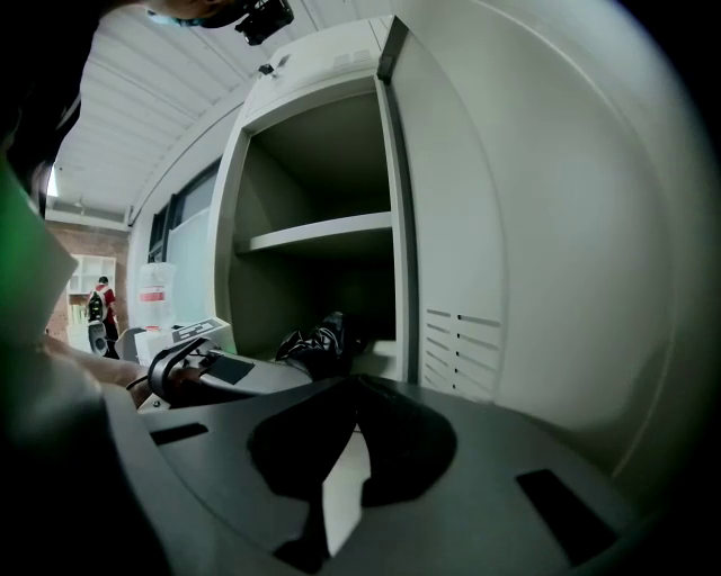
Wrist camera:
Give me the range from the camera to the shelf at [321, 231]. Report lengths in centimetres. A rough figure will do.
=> 21 cm
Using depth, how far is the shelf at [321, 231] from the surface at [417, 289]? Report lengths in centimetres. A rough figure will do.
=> 14 cm
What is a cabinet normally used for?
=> It is used for storing things.
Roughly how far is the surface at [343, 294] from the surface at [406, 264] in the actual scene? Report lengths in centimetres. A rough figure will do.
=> 43 cm
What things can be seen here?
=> An open metal cabinet with a shelf, a dark shiny item inside it, a gripper, a window, and a person in the background.
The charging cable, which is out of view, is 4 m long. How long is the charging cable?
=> 4 m
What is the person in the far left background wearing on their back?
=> A backpack
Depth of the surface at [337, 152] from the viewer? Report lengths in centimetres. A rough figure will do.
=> 30 cm
